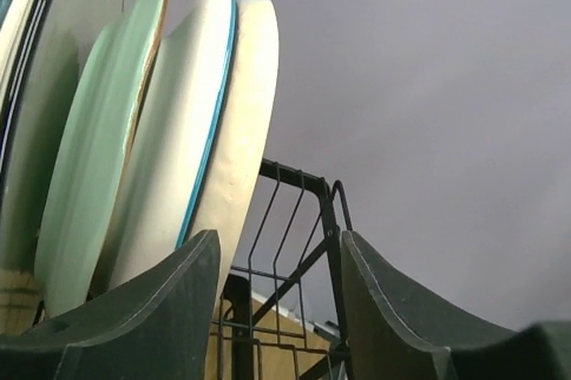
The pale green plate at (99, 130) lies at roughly 0.161 metres from the camera.
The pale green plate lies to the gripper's left.
